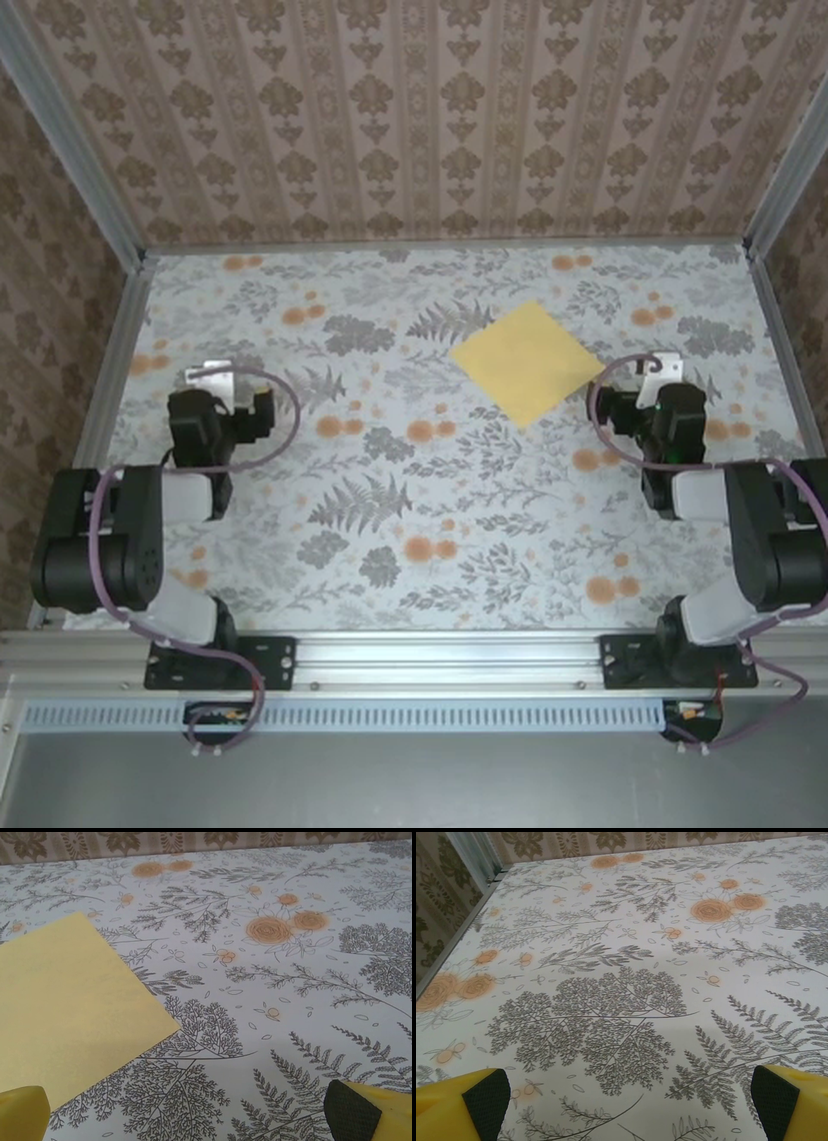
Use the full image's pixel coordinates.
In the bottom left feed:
How much further along its pointing direction must the tool tip go to reach the level of the sheet @ (x=45, y=1012), in centimeters? Leave out the unit.
Answer: 12.2
how far left or right do the fingers have to go to be in line with the sheet @ (x=45, y=1012)
Use centimeters. Leave out the unit. Positive means left.
Answer: 10.8
